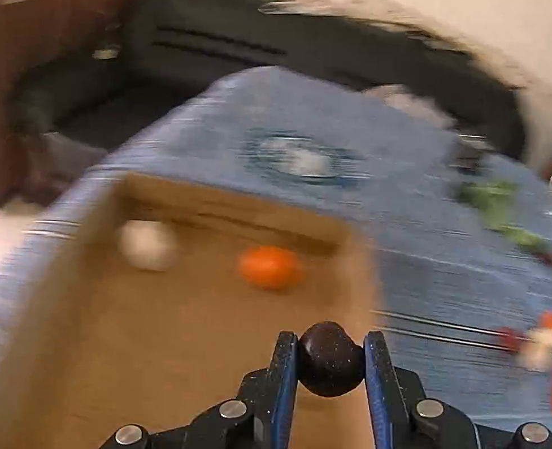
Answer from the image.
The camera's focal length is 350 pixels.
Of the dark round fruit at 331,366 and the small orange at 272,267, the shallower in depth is the dark round fruit.
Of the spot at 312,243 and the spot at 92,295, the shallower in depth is the spot at 92,295.
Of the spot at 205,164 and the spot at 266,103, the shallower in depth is the spot at 205,164.
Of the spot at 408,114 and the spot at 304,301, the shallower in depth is the spot at 304,301.
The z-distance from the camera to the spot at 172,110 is 49 inches.
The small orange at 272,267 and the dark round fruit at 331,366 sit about 6 inches from each other.
